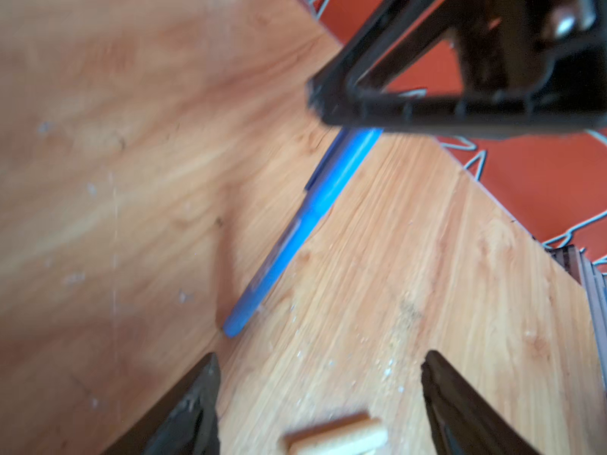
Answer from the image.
Which of the two, the blue cap at pixel (349, 157) or pixel (214, 133), is further from the camera?
pixel (214, 133)
how far is it pixel (214, 133) to the blue cap at pixel (349, 157)
(in centimetres) No need to be exact.
14 centimetres
Is pixel (19, 217) farther from the camera than pixel (551, 184)?
no
Compute the norm of the vector from pixel (551, 184) to pixel (19, 217). (in centimetres) No need to be exact.
58 centimetres
Which is nearest the camera out of pixel (511, 317) and pixel (126, 414)?
pixel (126, 414)
Could you tell me how far apart pixel (126, 414) and pixel (192, 343) really are? (in centimetres) No need to be exact.
3 centimetres
How much distance separates the camera from pixel (192, 343)? (in centimetres) No need to be exact.
14 centimetres
how far away is pixel (217, 251) from the camera in this shot
(in centimetres) No need to be exact.
17 centimetres
